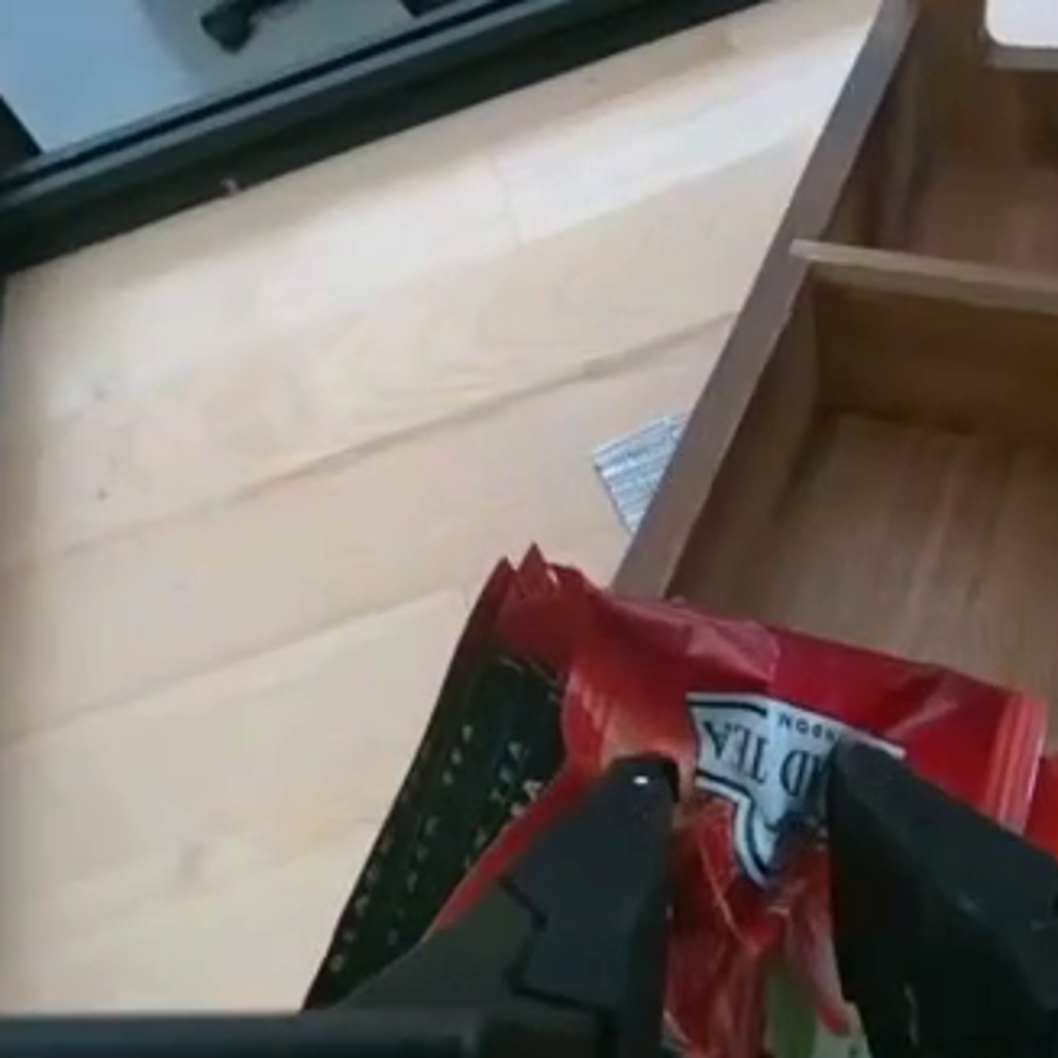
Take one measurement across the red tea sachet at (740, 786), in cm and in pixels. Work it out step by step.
True size ≈ 4.0 cm
Edges: (670, 1039), (784, 631)
Apparent size = √((784 - 670)² + (1039 - 631)²) = 424 px
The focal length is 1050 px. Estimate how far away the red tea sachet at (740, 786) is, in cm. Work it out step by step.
Depth = focal length · true size / apparent size = 1050 · 4.0 / 424 = 9.9 cm
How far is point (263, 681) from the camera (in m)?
0.211
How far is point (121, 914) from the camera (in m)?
0.191
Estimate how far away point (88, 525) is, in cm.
24.3
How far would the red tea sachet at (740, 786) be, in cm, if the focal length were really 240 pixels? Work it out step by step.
Depth = focal length · true size / apparent size = 240 · 4.0 / 424 = 2.3 cm
